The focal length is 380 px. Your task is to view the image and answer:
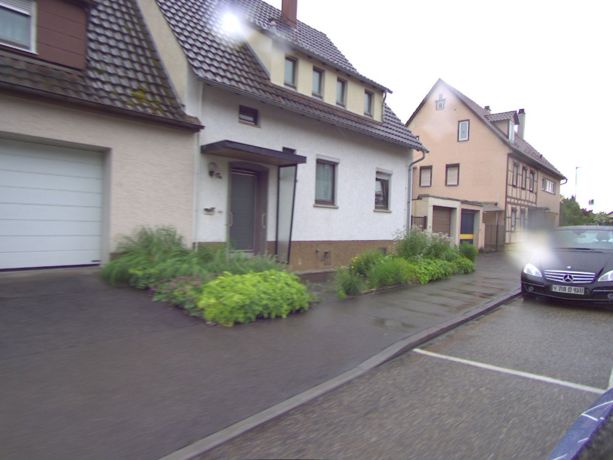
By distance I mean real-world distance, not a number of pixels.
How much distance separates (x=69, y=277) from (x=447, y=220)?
1541 cm

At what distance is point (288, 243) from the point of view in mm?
9637

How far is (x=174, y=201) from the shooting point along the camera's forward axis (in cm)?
777

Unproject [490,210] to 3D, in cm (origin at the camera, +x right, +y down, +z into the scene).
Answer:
(1123, -117, 2392)

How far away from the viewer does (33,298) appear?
197 inches

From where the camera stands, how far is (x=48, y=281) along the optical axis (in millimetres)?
5787

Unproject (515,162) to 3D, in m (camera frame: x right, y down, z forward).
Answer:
(12.67, -3.95, 23.78)

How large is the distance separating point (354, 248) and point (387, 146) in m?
3.75

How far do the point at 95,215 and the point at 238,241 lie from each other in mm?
3243

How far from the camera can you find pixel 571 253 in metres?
7.65

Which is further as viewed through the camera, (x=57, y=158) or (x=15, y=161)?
(x=57, y=158)

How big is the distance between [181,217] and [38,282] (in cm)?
285

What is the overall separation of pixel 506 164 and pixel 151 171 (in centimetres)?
2202

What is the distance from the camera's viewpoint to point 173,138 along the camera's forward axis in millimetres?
7693

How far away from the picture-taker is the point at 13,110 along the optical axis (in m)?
5.78

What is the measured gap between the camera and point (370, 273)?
8191 millimetres

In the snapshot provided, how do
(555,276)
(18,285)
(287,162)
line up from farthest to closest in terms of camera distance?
1. (287,162)
2. (555,276)
3. (18,285)

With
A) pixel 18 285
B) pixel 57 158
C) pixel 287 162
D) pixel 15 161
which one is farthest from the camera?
pixel 287 162

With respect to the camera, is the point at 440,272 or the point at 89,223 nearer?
the point at 89,223

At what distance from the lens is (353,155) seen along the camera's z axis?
12.0 m

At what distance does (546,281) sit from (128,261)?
26.0ft

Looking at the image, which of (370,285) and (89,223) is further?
(370,285)

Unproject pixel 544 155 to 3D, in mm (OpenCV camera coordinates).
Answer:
(17289, -5225, 28528)
